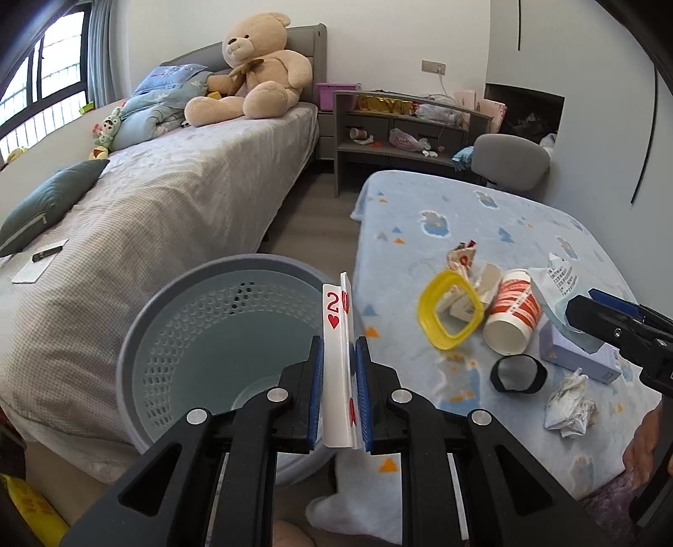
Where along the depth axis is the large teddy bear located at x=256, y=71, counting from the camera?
105.4 cm.
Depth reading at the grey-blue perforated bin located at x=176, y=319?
28.7 cm.
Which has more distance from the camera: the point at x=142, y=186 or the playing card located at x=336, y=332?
The point at x=142, y=186.
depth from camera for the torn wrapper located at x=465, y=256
31.3 cm.
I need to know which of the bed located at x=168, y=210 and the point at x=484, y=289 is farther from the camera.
The bed located at x=168, y=210.
